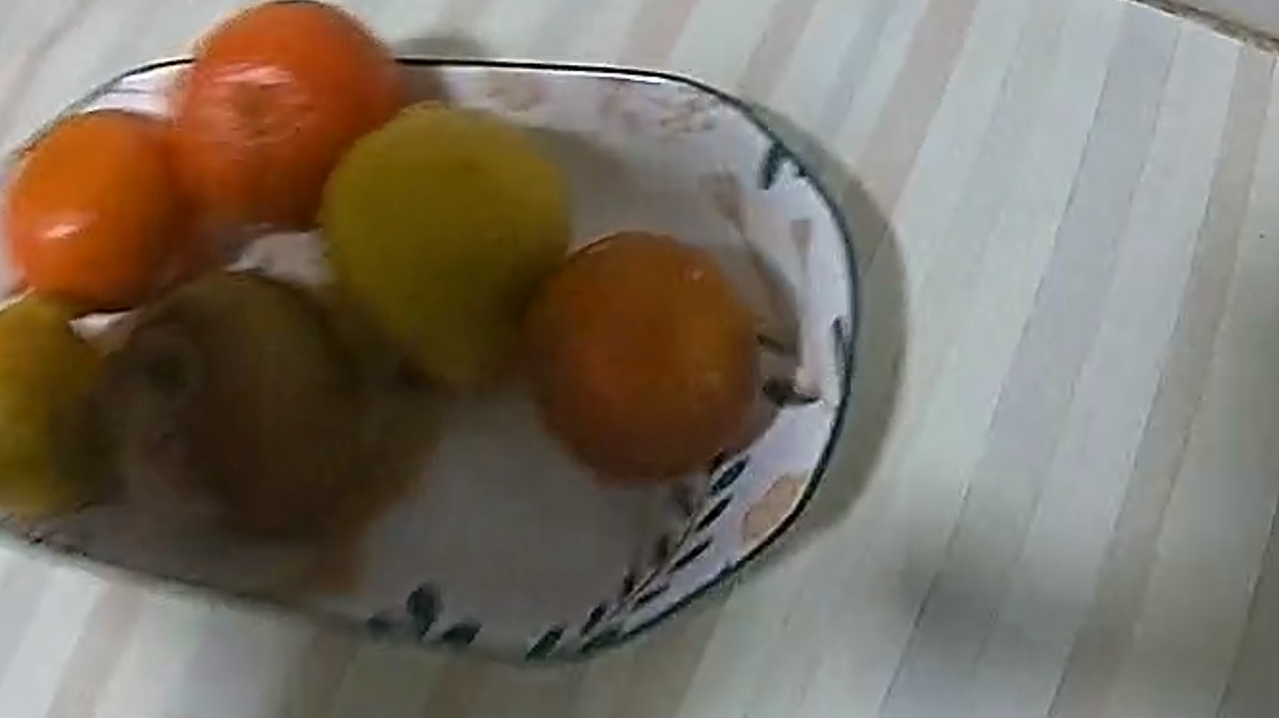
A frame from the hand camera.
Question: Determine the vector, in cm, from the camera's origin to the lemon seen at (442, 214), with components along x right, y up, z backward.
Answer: (-4.7, 4.7, -26.1)

